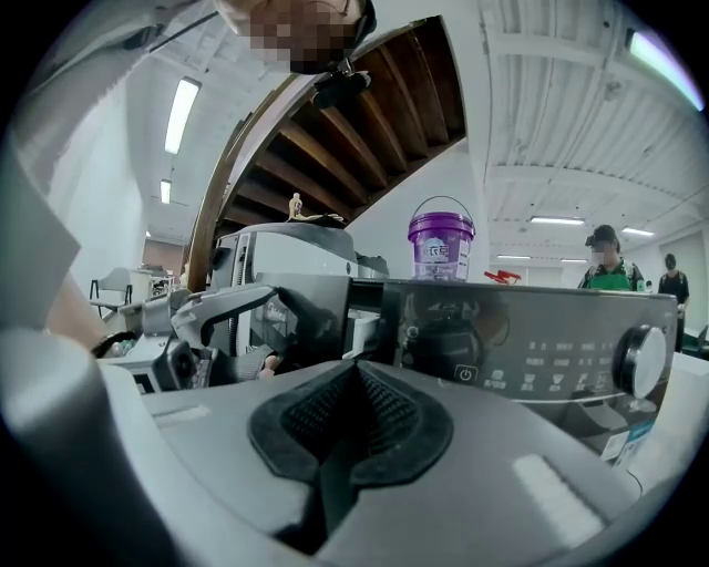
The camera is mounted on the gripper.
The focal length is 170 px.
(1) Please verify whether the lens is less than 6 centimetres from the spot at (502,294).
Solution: no
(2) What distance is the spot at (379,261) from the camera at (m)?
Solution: 1.314 metres
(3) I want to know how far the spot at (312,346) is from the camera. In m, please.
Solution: 0.133 metres
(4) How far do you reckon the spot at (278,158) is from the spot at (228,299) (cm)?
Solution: 138.7 centimetres
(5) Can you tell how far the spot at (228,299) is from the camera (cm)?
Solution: 13.2 centimetres
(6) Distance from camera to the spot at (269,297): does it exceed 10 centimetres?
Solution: yes
